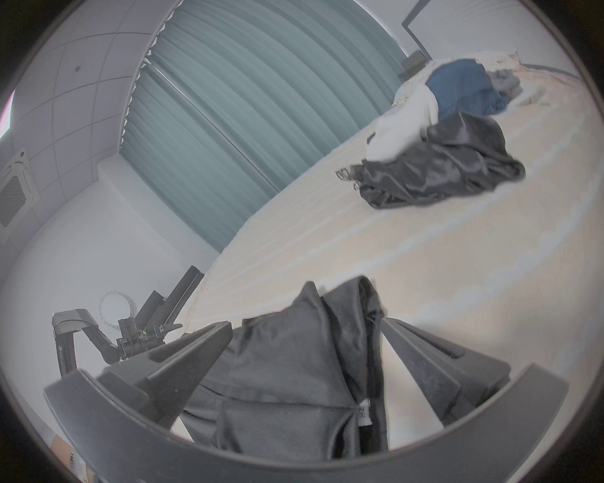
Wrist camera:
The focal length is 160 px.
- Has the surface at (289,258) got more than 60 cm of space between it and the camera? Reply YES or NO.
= NO
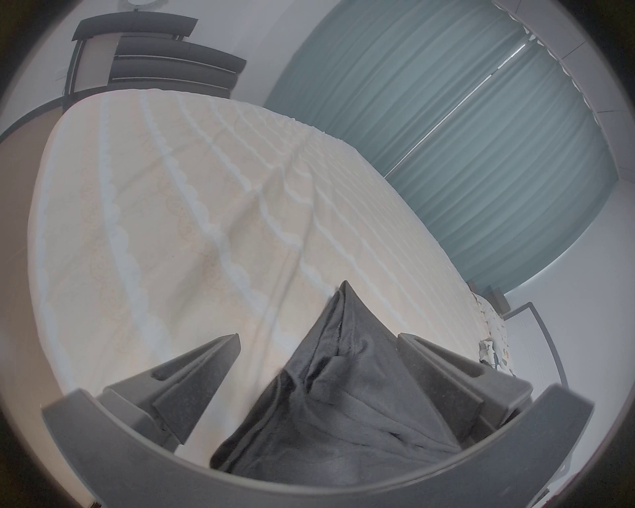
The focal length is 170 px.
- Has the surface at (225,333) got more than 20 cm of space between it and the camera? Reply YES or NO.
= NO
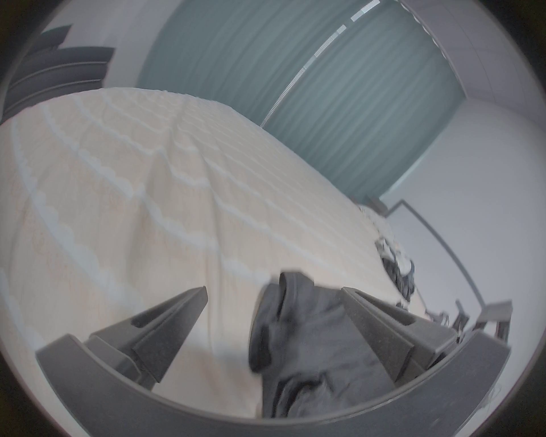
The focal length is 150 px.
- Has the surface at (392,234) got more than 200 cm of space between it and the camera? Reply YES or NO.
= NO
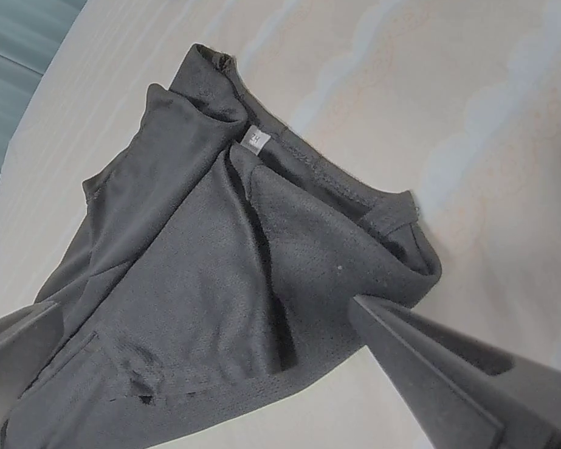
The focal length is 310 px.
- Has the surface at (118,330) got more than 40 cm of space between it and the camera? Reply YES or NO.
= NO
